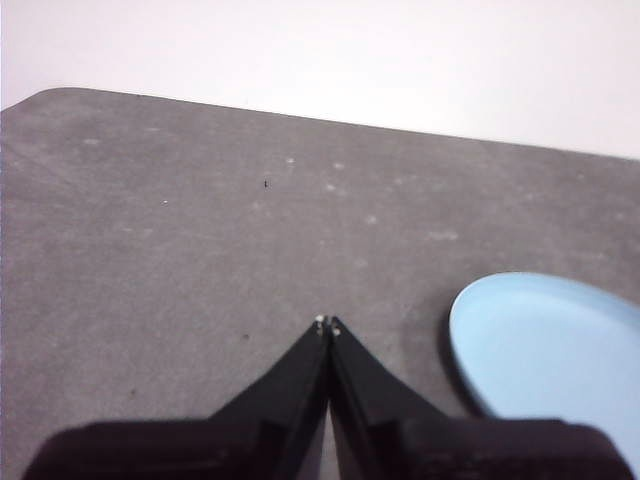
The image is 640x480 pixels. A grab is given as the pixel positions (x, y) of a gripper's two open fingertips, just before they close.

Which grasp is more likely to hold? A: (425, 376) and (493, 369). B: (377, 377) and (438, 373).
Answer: A

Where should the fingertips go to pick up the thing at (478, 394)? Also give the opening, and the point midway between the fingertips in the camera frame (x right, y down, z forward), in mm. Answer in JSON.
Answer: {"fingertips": [[441, 371], [476, 368]], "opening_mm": 27, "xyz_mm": [89, 88, 307]}

